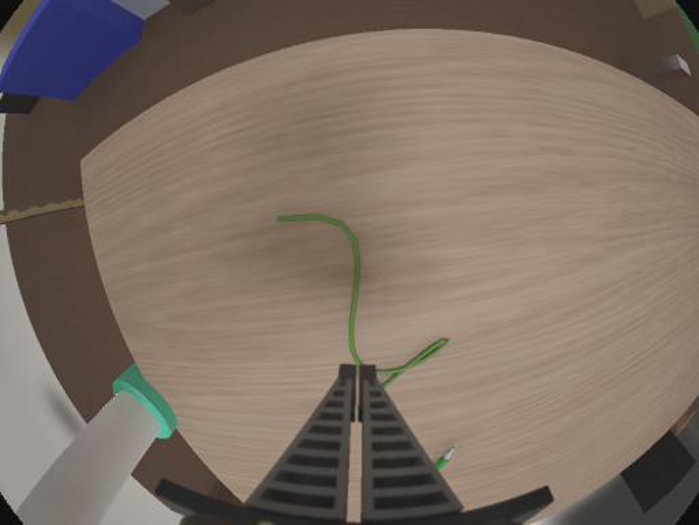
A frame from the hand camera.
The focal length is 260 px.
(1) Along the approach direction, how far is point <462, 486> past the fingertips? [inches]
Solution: 1.7 in.
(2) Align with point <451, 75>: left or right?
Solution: Right.
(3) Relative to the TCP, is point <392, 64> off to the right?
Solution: Yes.
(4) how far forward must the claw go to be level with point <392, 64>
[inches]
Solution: 2.6 in.
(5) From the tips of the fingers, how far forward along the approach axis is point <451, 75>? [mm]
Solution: 64 mm.
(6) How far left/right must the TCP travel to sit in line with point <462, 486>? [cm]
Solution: 13.7 cm right.
